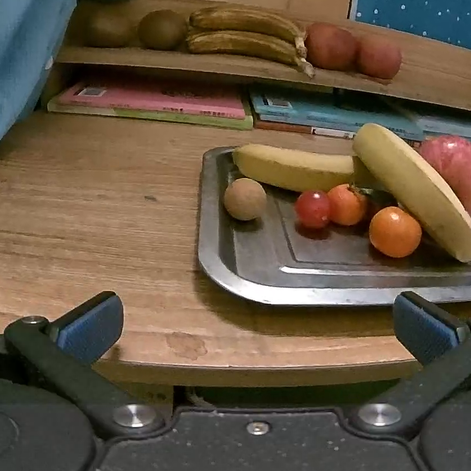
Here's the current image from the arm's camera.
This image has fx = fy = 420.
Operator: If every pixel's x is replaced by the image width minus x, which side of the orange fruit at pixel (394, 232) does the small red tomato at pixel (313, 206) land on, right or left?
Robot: right
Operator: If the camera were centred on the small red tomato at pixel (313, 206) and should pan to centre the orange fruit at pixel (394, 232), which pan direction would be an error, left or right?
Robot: left
